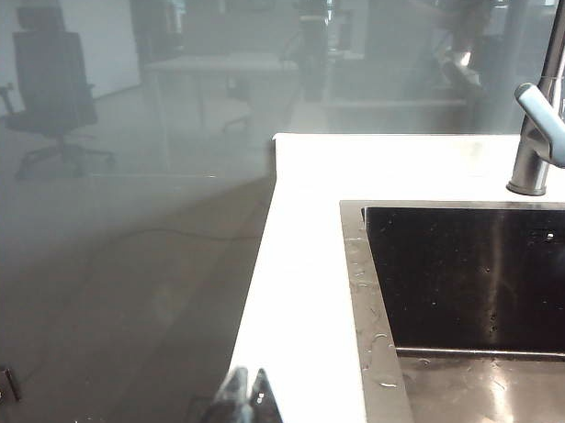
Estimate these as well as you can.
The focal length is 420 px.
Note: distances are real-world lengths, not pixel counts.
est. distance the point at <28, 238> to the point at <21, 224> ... 2.4 centimetres
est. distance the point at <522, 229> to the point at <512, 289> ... 7.5 centimetres
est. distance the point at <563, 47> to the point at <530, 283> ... 27.3 centimetres
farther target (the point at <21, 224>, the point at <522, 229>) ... the point at <21, 224>
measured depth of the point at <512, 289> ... 49.2 centimetres
